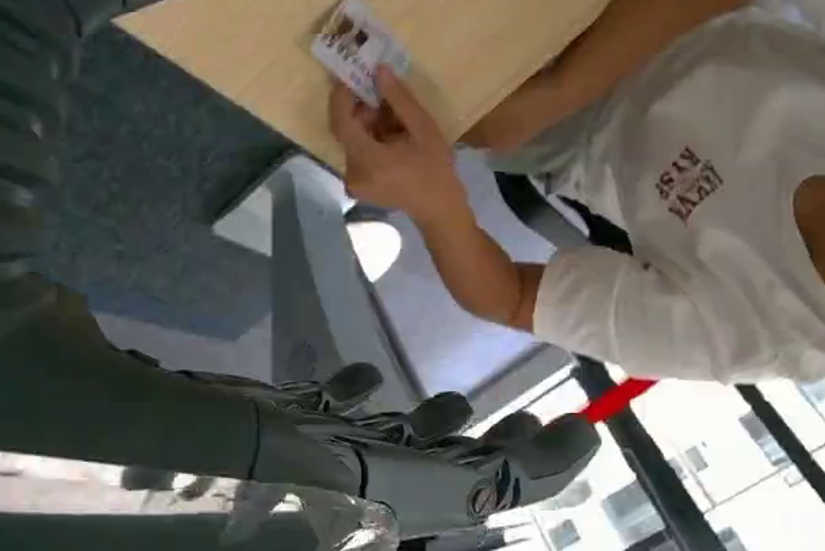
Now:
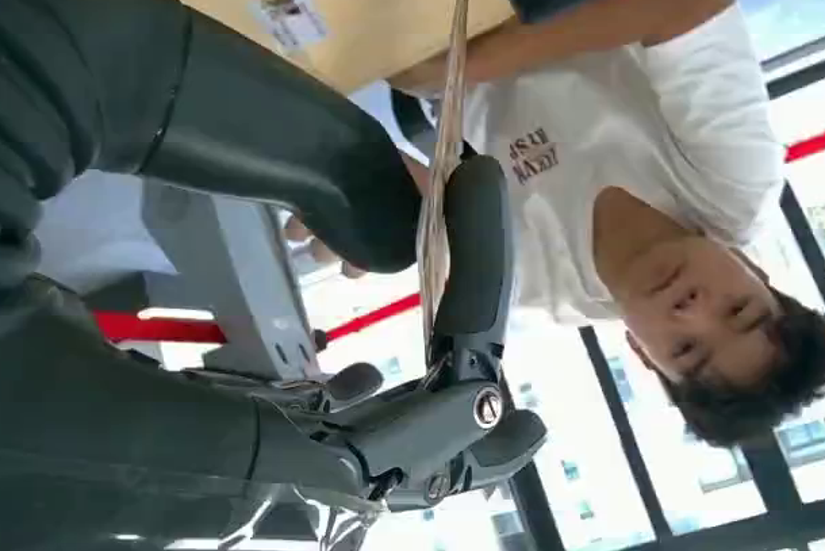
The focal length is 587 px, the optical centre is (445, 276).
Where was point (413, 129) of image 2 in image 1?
[532, 213]
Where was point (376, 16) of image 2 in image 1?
[458, 29]
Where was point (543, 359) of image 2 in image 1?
[757, 488]
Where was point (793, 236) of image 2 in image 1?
out of view
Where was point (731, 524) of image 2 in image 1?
out of view
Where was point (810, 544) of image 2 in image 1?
out of view
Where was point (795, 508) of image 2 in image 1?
out of view
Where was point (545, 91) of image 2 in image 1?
[679, 101]
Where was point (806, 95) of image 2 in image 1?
out of view
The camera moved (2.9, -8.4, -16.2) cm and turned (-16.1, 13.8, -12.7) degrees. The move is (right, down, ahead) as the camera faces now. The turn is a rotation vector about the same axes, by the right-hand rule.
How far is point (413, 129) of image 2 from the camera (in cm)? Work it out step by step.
Match in image 1: (532, 213)
Lens distortion: small
Without the rotation = (532, 213) rotated by (16.1, -13.8, 12.7) degrees = (423, 45)
Disparity in y = 45 - 129 = -84 px
Pixels from centre = 45 - 276 = -231 px
Depth = (focal length * move down - pixels from centre * move ahead) / disparity = (587 * (-8.4) - (-231) * (-16.2)) / (-84) = (-4930.8 - 3742.2) / (-84) = -8673 / (-84) = 103.2 cm
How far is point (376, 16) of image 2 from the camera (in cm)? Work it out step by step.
Match in image 1: (458, 29)
Lens distortion: small
Without the rotation = (458, 29) rotated by (16.1, -13.8, 12.7) degrees = (391, -208)
Disparity in y = -208 - 16 = -224 px
Pixels from centre = -208 - 276 = -484 px
Depth = (focal length * move down - pixels from centre * move ahead) / disparity = (587 * (-8.4) - (-484) * (-16.2)) / (-224) = (-4930.8 - 7840.8) / (-224) = -12771.6 / (-224) = 57.0 cm
